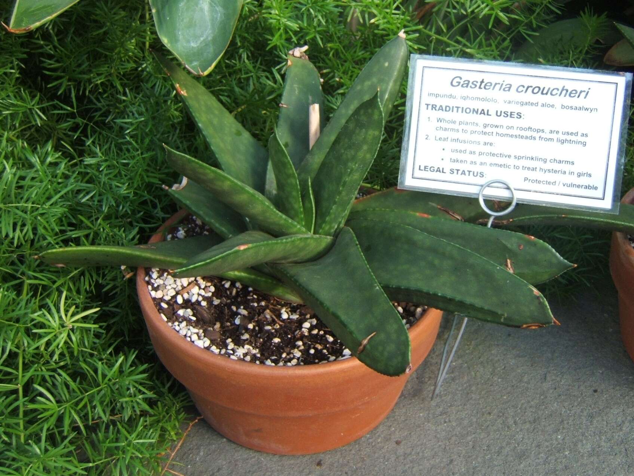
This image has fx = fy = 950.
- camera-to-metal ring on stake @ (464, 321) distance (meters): 0.655
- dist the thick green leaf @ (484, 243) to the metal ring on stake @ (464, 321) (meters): 0.085
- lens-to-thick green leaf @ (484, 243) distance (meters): 0.590
